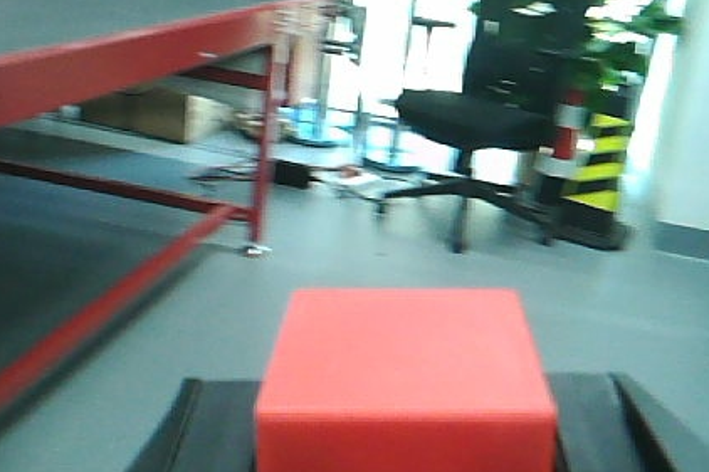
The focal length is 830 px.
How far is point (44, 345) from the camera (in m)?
1.739
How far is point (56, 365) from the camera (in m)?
1.901
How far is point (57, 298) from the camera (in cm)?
220.1
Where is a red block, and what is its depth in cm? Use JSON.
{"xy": [407, 409], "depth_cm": 8.7}
